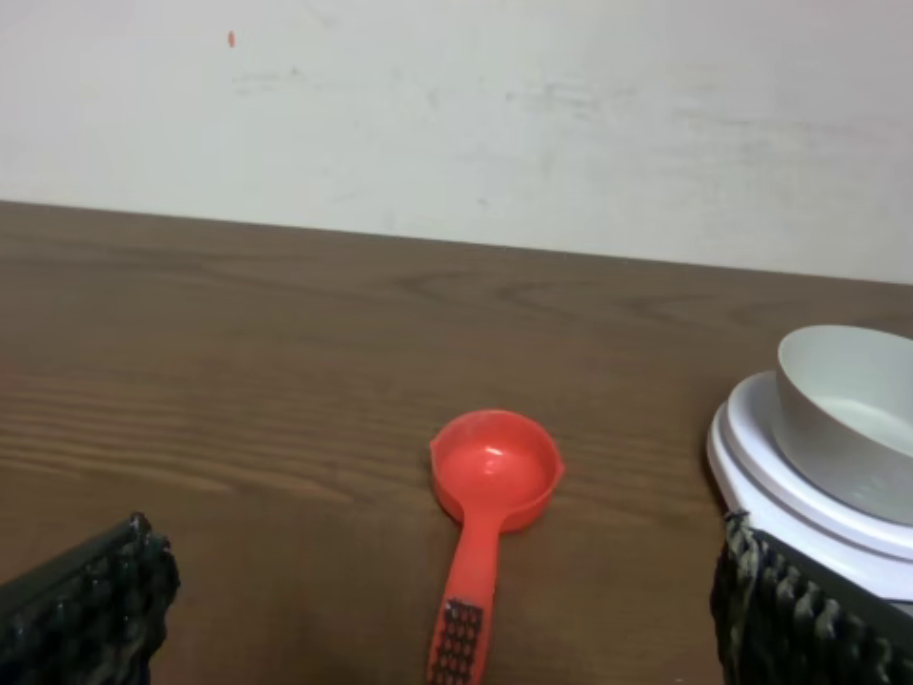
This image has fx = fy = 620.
how far to the scoop at (497, 467) from the fingertips
Reply in plain English.
I estimate 0.236 m.
